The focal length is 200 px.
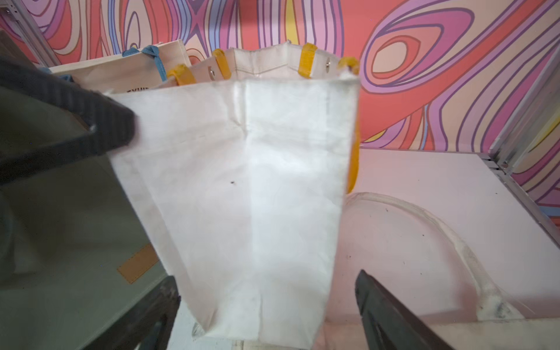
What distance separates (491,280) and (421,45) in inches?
15.02

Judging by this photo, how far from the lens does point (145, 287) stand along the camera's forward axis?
0.293m

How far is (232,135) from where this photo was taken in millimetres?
112

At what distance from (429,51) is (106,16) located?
0.763 m

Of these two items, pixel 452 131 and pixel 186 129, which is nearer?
pixel 186 129

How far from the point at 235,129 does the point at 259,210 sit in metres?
0.054

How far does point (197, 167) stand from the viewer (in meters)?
0.120

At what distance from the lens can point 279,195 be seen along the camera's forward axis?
4.72 inches

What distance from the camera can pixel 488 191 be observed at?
35.9cm

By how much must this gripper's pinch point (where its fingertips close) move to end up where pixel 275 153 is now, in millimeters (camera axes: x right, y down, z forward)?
(2, -61, 12)

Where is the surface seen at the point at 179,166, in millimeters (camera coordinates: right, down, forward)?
(-55, -5, 117)

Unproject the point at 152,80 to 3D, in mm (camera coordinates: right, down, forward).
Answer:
(-242, -181, 401)

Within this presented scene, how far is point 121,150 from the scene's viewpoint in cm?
10.6

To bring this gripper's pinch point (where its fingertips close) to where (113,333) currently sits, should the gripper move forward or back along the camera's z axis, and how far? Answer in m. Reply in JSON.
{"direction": "back", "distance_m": 0.033}

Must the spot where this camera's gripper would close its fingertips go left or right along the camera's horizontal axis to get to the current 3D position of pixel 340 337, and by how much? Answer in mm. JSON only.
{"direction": "right", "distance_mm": 79}

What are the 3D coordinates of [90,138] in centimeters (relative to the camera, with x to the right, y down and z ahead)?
(-8.9, -1.6, 9.6)

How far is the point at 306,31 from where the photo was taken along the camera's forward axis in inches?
16.44

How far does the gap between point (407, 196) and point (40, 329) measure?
56.5 centimetres

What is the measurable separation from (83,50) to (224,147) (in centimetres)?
78.2

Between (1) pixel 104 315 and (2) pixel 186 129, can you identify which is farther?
(1) pixel 104 315

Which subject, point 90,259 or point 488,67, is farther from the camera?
point 488,67

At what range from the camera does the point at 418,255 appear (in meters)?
0.282

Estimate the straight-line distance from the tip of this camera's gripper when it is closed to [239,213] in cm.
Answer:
5.5

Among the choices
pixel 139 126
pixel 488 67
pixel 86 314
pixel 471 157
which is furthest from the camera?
pixel 471 157

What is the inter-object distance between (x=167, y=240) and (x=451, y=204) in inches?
17.58

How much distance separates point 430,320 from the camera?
226 mm

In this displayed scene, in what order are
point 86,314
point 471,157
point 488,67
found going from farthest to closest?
point 471,157 → point 488,67 → point 86,314
